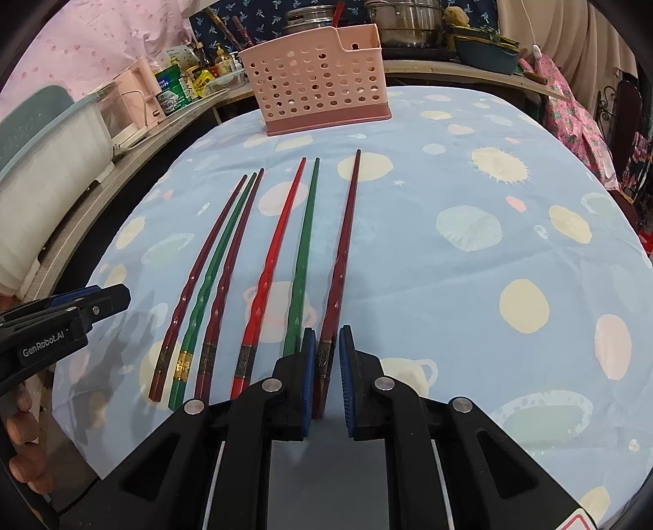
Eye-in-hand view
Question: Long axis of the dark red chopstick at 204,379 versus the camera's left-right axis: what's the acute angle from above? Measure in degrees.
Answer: 80 degrees

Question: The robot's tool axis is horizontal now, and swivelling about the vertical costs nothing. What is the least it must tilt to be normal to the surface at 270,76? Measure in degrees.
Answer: 1 degree

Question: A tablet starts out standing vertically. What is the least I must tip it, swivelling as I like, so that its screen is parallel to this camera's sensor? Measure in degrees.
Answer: 50 degrees

